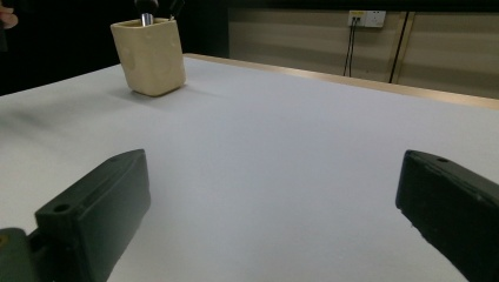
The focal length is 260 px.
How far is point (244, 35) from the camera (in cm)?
169.6
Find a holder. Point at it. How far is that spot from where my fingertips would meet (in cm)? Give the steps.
Where the fingertips would meet: at (269, 155), depth ≈ 11.2 cm
Holder: at (148, 55), depth ≈ 38.0 cm
Ahead = object depth - fingertip depth = 38.0 - 11.2 = 26.8 cm
Right of the fingertips ≈ -15.8 cm
Down from the fingertips ≈ -13.3 cm
Distance = √(ahead² + right² + down²) = √(26.8² + (-15.8)² + (-13.3)²) = 33.8 cm
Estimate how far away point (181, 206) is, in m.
0.214
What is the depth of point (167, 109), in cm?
37.5
